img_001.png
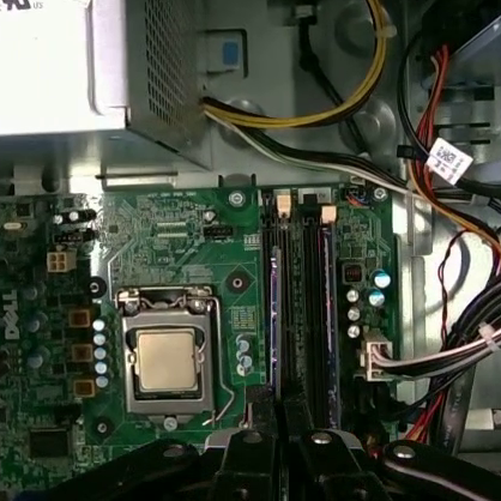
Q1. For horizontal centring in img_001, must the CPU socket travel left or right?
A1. right

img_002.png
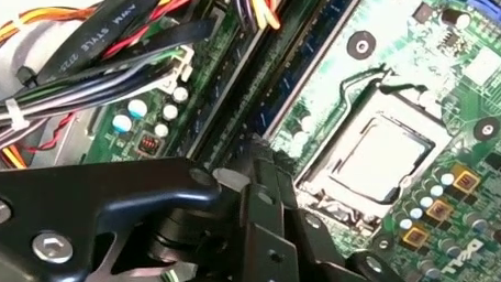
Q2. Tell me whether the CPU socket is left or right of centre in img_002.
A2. right

